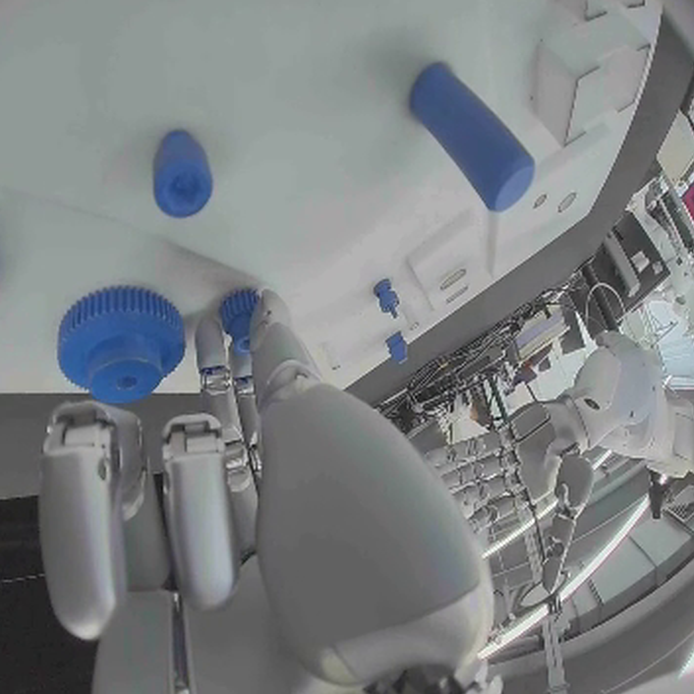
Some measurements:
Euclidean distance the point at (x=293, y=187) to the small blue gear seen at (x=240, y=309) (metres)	0.060
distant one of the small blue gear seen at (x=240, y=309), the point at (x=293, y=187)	small blue gear seen at (x=240, y=309)
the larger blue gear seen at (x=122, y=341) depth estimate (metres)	0.084
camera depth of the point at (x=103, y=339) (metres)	0.079
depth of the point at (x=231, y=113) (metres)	0.052
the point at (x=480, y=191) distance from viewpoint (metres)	0.062
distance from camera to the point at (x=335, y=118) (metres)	0.067
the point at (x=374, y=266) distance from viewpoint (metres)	0.166
